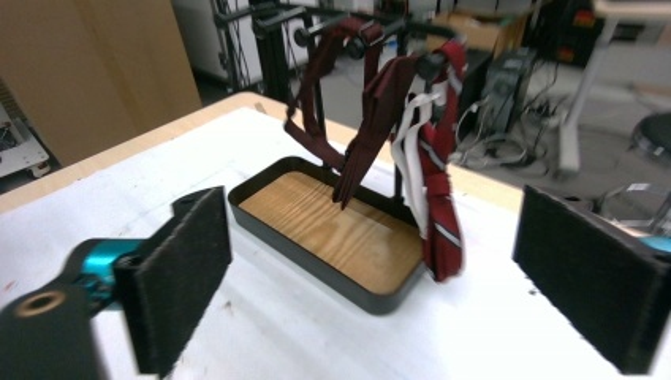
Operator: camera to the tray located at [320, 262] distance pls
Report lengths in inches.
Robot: About 10.8 inches.
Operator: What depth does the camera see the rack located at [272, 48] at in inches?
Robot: About 48.7 inches.
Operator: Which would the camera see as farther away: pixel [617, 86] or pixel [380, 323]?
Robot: Pixel [617, 86].
